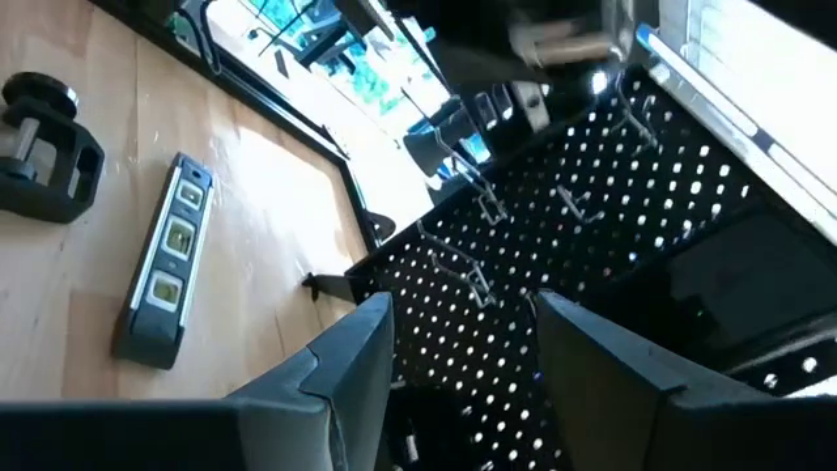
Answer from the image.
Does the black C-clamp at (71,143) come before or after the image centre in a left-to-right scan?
before
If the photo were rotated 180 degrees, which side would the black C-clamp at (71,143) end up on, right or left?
right
